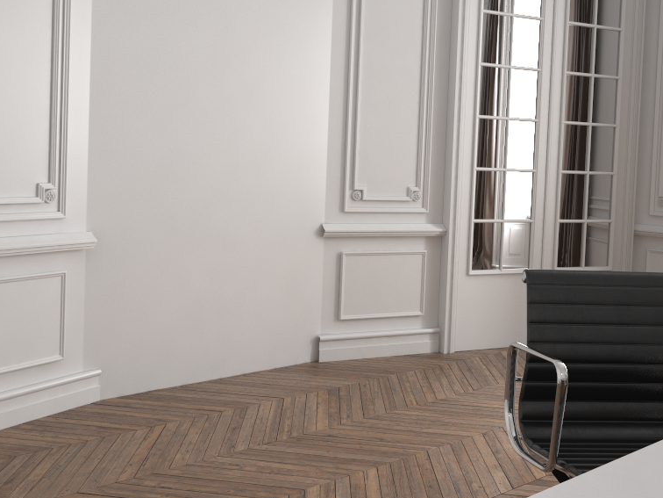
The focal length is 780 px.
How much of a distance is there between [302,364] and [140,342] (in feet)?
3.48

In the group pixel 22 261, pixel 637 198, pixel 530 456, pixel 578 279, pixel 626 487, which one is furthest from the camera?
pixel 637 198

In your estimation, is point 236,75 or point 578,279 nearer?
point 578,279

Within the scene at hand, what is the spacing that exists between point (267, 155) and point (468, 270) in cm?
158

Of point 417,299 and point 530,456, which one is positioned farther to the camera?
point 417,299

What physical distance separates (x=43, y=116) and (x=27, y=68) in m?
0.22

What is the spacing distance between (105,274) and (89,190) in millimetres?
415

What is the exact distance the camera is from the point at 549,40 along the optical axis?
16.7ft

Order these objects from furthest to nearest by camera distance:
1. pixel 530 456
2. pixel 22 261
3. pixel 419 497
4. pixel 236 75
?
pixel 236 75
pixel 22 261
pixel 419 497
pixel 530 456

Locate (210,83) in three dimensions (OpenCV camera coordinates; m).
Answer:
(-0.63, -0.86, 3.96)

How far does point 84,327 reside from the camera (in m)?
3.68

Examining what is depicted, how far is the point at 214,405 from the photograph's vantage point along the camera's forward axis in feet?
12.4

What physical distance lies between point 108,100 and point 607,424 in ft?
8.58

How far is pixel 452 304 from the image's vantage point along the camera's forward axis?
496cm

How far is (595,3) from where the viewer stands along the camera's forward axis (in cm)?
520

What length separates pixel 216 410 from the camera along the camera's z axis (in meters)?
3.70

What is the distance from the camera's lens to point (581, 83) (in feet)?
17.2

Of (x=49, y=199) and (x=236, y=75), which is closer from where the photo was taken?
(x=49, y=199)

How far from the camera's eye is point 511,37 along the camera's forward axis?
194 inches

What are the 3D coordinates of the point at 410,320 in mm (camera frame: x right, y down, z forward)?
(497, 443, 4928)

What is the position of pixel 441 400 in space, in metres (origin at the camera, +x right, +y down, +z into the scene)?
(0.56, 0.76, 4.00)

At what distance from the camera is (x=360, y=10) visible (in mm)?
4518

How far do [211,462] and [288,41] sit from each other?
232 cm
